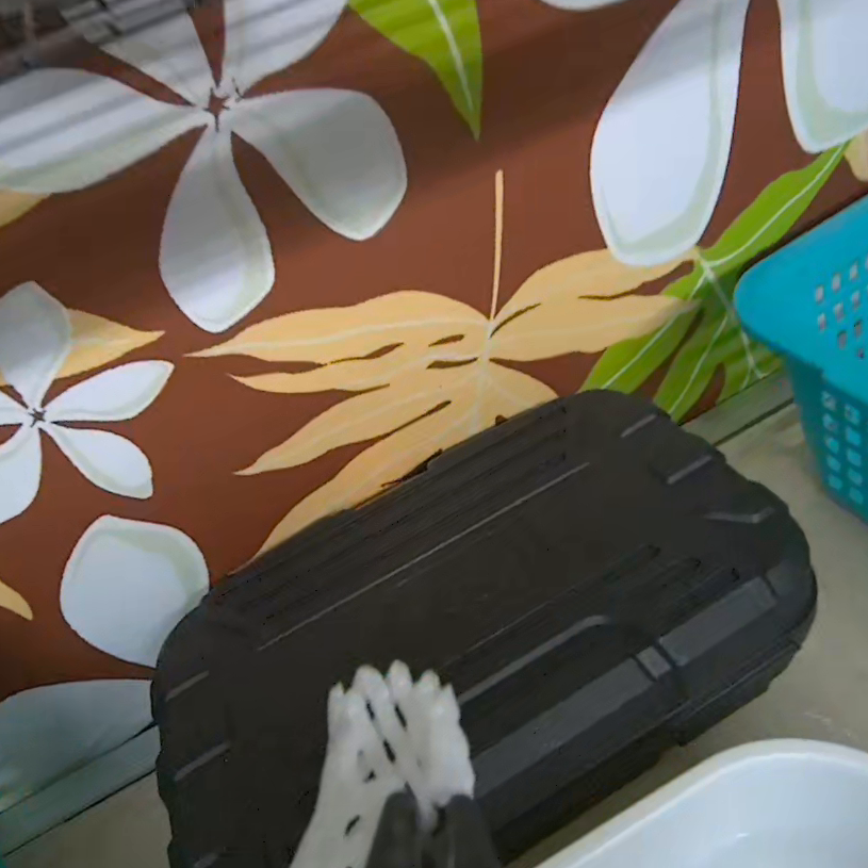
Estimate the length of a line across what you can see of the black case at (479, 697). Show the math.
Actual span ≈ 14.0 cm
Endpoints: (369, 500), (553, 828)
Span in the image = sqrt((553 - 369)^2 + (828 - 500)^2) = 376 px
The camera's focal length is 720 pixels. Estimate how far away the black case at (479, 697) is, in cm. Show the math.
Depth = focal length * actual span / span in the image = 720 * 14.0 / 376 = 26.8 cm
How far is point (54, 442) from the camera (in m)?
0.279
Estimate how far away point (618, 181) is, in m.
0.326
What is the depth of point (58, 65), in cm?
21.9
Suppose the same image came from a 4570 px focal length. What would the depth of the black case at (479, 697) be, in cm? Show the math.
Depth = focal length * actual span / span in the image = 4570 * 14.0 / 376 = 170.2 cm
